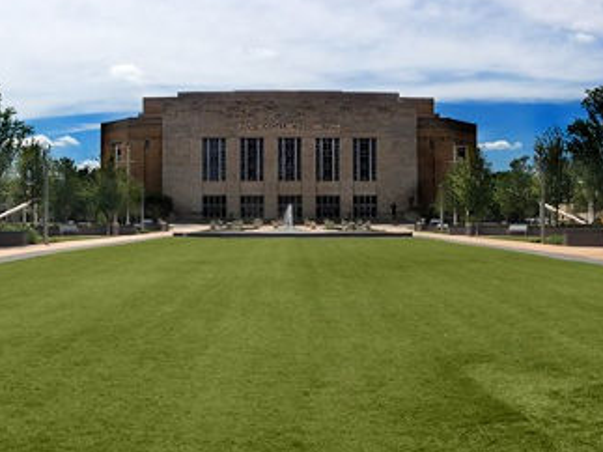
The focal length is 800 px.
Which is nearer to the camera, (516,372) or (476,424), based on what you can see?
(476,424)

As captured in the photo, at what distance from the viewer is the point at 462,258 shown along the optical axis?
92.5ft

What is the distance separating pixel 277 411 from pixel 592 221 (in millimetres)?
45302

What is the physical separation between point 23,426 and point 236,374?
2.40 meters

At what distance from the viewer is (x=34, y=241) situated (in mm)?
44778

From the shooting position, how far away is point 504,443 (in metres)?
5.60

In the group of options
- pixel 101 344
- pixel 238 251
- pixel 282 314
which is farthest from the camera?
pixel 238 251

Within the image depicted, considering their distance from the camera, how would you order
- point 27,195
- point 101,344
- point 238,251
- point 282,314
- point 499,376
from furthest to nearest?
point 27,195, point 238,251, point 282,314, point 101,344, point 499,376

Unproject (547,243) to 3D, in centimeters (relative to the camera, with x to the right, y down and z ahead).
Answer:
(1276, 92, 4137)

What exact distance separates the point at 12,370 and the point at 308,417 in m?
3.62

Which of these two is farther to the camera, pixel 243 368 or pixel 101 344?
pixel 101 344

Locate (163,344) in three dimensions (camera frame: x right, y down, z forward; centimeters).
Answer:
(-170, 146, 985)

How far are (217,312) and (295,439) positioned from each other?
7.39 meters

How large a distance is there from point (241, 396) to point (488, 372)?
2572 mm

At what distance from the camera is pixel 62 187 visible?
69.4 m

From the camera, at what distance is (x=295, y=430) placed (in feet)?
19.5

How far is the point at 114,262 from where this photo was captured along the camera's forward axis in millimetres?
27219

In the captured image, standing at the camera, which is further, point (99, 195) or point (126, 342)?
point (99, 195)

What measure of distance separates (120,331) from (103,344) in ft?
3.54

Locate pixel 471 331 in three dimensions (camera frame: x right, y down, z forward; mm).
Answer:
(2282, 1418, 10744)

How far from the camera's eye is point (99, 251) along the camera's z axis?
119 ft

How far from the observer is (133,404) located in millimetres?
6813

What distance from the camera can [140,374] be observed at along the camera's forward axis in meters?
8.07
